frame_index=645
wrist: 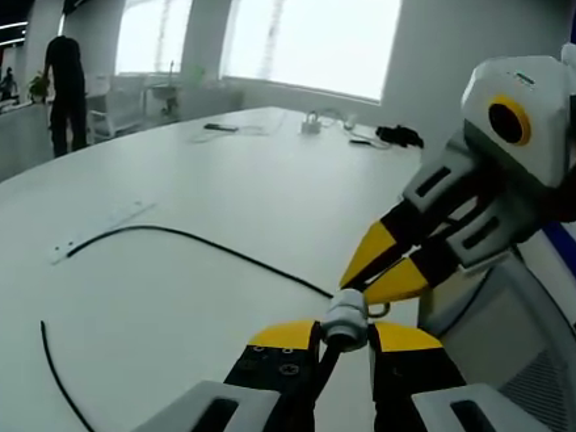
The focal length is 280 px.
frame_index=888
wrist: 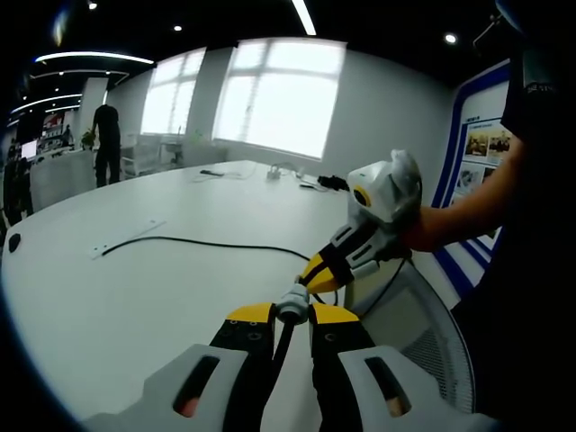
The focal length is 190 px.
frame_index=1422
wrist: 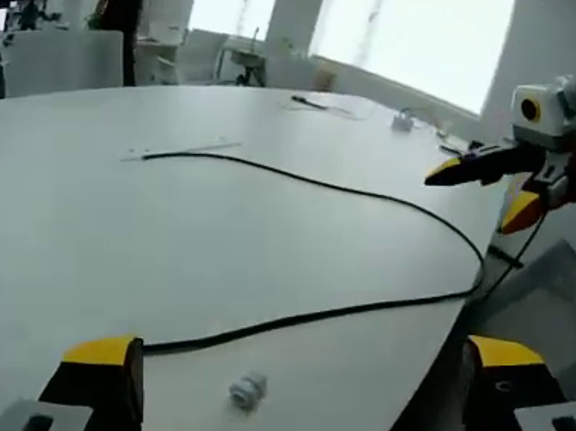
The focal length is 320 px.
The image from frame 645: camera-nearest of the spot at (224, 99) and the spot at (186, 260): The spot at (186, 260).
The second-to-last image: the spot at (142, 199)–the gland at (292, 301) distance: 0.83m.
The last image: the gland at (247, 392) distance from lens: 0.24m.
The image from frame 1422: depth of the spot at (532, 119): 0.26m.
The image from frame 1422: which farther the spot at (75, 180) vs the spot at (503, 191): The spot at (503, 191).
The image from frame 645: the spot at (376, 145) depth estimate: 1.41m.
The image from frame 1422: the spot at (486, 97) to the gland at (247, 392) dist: 2.58m.
